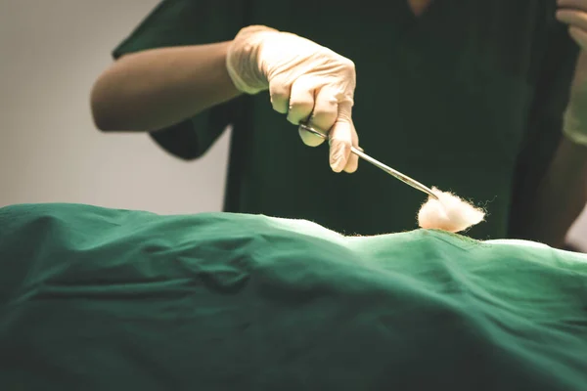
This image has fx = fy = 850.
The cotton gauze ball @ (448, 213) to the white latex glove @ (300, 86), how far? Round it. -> 23 centimeters
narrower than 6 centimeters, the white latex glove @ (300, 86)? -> no
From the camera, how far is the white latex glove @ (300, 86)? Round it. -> 97 centimeters
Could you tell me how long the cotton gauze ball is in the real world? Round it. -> 7 centimeters
